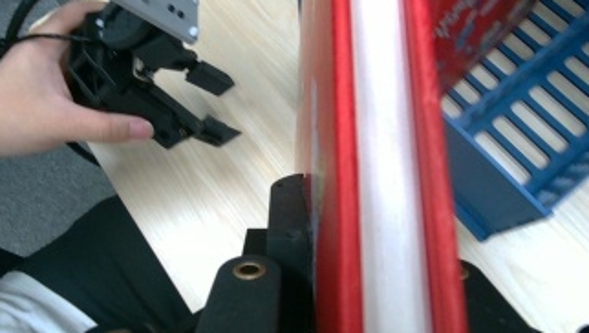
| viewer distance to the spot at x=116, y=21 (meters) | 0.248 |
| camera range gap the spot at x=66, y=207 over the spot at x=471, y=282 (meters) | 0.971 |
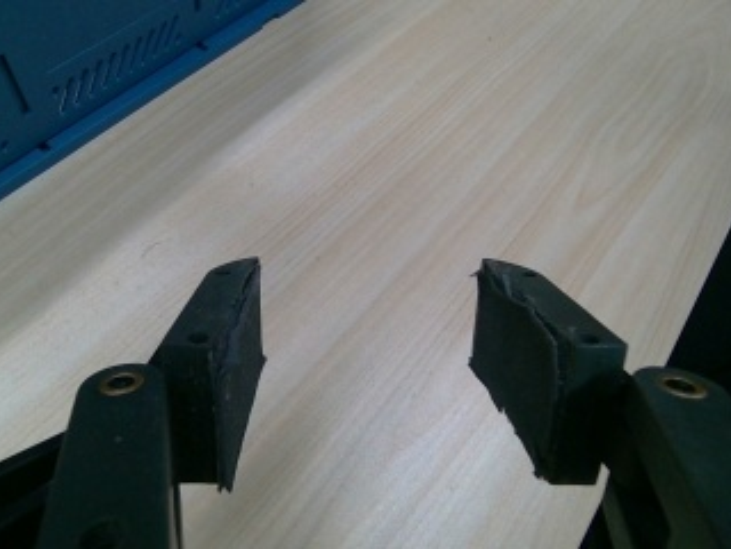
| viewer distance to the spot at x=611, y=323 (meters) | 0.214 |
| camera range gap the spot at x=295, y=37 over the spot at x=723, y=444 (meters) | 0.178 |
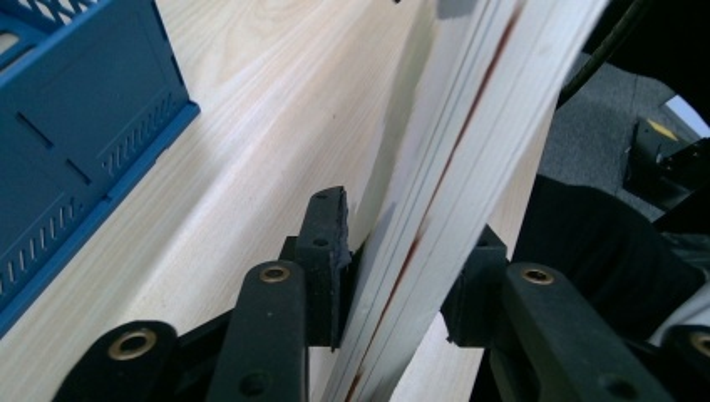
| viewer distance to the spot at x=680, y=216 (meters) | 0.375 |
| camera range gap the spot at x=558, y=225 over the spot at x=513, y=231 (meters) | 0.070 |
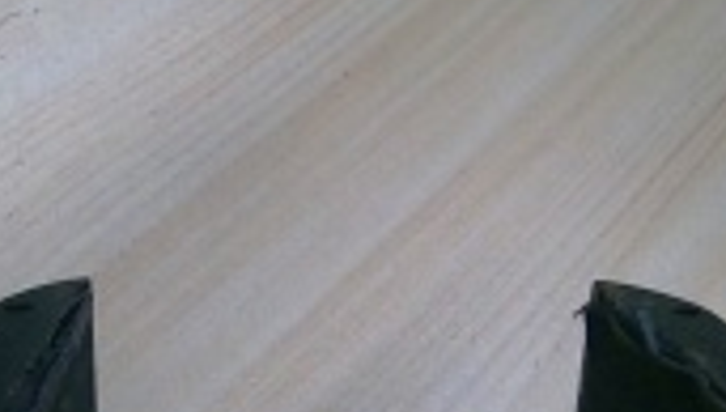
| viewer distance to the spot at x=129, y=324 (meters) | 0.139 |
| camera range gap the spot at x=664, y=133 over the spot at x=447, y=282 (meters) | 0.030 |
